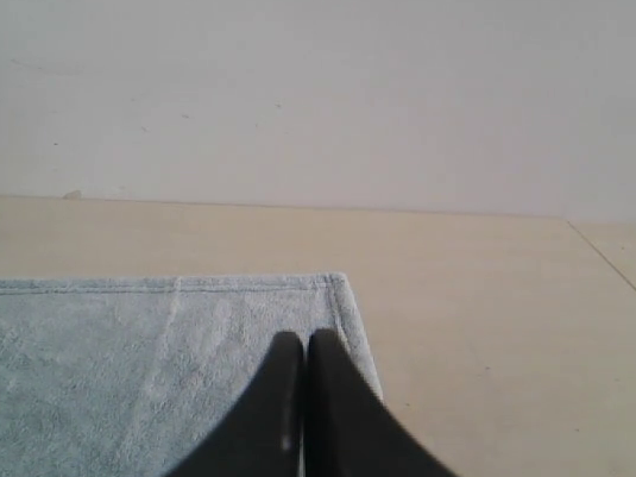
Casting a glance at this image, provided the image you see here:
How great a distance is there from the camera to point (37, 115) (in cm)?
63.4

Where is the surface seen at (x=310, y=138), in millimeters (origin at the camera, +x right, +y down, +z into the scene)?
(-8, -114, 662)

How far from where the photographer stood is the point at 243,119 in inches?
25.51

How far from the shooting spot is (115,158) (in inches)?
26.10

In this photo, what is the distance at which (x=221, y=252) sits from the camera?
1.943ft

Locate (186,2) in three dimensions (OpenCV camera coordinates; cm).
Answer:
(-13.2, -23.6, 58.1)

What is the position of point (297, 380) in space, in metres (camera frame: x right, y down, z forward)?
(-0.003, 0.023, 0.095)

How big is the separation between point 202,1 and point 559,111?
0.40 metres

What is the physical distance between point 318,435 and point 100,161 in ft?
2.09

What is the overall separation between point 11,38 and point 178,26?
0.17 metres

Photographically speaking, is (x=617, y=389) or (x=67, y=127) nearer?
(x=617, y=389)

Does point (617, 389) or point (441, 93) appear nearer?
point (617, 389)

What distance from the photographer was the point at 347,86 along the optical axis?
63.1 cm

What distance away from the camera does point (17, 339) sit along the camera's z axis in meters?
0.45

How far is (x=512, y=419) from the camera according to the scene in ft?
1.37

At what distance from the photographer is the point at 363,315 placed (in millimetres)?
513

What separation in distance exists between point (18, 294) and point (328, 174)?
0.35 metres

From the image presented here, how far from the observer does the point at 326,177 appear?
0.69 meters

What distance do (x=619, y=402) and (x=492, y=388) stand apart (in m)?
0.09

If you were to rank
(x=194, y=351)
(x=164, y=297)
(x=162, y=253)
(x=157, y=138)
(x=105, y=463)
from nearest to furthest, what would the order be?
(x=105, y=463), (x=194, y=351), (x=164, y=297), (x=162, y=253), (x=157, y=138)

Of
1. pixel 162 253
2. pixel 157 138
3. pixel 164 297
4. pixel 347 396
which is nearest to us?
pixel 347 396

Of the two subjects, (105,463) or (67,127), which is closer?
(105,463)

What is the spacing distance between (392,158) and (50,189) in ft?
1.31
